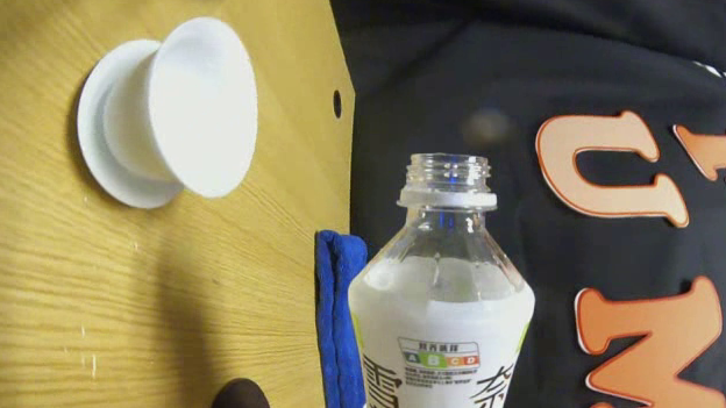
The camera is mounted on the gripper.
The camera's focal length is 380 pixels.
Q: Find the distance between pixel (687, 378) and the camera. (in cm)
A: 36.1 cm.
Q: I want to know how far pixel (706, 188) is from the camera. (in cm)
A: 56.2 cm.
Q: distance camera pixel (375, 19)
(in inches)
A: 31.8 in.
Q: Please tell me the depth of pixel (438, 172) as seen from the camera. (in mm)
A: 101 mm.
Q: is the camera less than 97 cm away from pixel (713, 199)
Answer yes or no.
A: Yes.
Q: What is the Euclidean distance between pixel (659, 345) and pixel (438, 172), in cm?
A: 58.2 cm.
